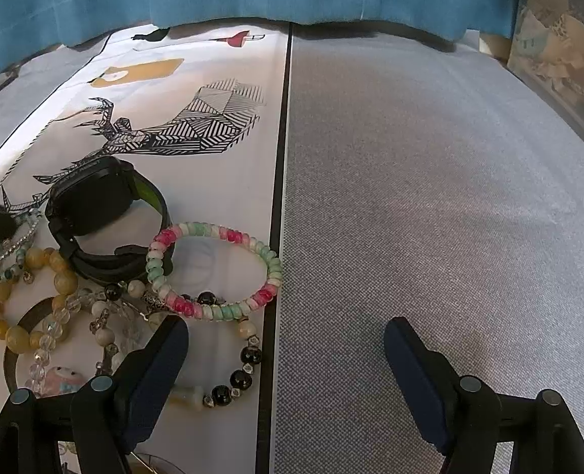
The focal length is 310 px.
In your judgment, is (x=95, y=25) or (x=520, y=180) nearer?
(x=520, y=180)

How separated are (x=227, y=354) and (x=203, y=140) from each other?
0.488 feet

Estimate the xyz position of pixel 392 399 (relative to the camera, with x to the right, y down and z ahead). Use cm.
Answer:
(3.9, 6.3, 10.5)

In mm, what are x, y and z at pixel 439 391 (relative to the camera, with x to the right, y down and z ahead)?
(38, 39, 66)

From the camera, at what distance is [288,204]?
0.166 m

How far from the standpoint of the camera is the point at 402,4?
0.331 metres

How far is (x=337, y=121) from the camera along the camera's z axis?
8.66 inches

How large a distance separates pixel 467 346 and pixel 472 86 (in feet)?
1.044

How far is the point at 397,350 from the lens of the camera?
0.316 feet

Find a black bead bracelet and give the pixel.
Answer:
[242,373]

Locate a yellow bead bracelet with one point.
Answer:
[55, 292]

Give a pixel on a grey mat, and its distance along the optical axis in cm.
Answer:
(461, 221), 16.1 cm

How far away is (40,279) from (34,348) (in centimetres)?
4.5

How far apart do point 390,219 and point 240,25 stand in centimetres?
41.3

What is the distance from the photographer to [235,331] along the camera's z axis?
12.1 centimetres

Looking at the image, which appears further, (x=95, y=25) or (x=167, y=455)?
(x=95, y=25)

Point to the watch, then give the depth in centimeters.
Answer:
(100, 205), 13.8 centimeters

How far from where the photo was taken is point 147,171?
0.183m

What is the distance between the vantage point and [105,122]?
0.748ft

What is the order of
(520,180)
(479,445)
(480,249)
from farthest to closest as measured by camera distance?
(520,180)
(480,249)
(479,445)

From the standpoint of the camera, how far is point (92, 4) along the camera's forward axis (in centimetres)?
33.3
